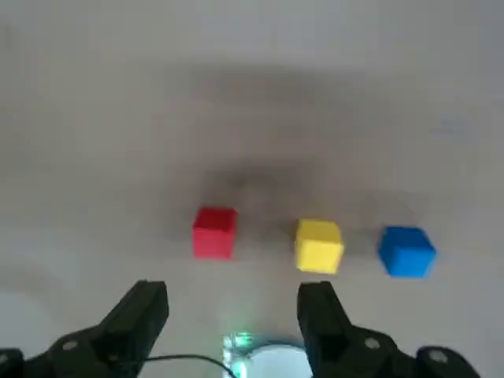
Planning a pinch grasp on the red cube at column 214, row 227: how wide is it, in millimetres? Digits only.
50

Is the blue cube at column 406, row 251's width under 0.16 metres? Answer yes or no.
Yes

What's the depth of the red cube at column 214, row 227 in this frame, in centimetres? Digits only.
37.3

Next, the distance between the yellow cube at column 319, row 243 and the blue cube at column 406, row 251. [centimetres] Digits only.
11.0

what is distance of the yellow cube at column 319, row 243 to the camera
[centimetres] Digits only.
37.6

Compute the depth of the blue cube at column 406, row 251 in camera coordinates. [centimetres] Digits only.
37.7

